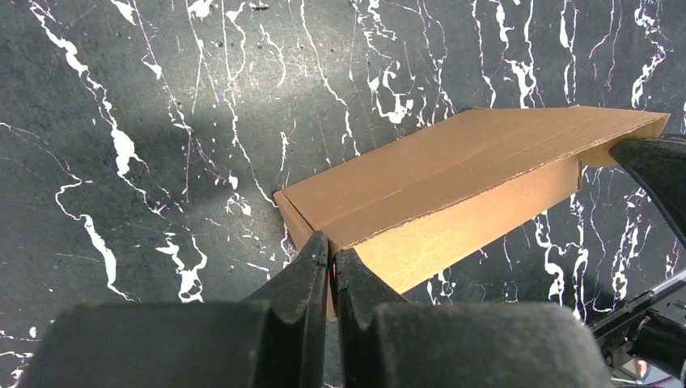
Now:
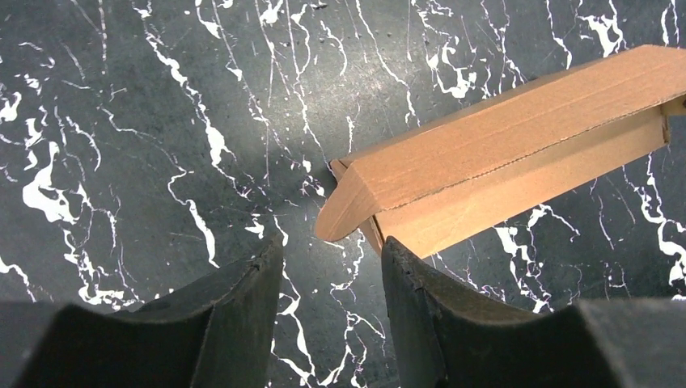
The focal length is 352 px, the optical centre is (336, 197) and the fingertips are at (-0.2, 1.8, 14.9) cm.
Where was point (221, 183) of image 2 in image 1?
[128, 196]
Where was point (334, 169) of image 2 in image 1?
[276, 199]
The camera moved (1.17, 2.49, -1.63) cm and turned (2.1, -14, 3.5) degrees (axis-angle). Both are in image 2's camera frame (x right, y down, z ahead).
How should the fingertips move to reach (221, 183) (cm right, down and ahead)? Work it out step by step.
Same point in image 1: (128, 196)
Lens distortion: small
Corrected for the turn = (128, 196) rotated by (-2.1, 14, -3.5) degrees = (232, 217)
Shift in y = 217 - 183 = 34 px
Pixels from centre = 217 - 197 = 20 px
Depth = (focal length * move down - pixels from centre * move ahead) / shift = (352 * 2.49 - 20 * (-1.63)) / 34 = (876.48 - (-32.6)) / 34 = 909.08 / 34 = 26.7 cm
Right of the camera = (x - centre x) * depth / focal length = (221 - 336) * 26.7 / 352 = -8.7 cm
Down from the camera = (y - centre y) * depth / focal length = (183 - 197) * 26.7 / 352 = -1.1 cm
From the fingertips = (right, down, depth) - fingertips = (-8.7, -1.1, 26.7) - (-0.2, 1.8, 14.9) = (-8.5, -2.9, 11.8) cm
Between the fingers? no
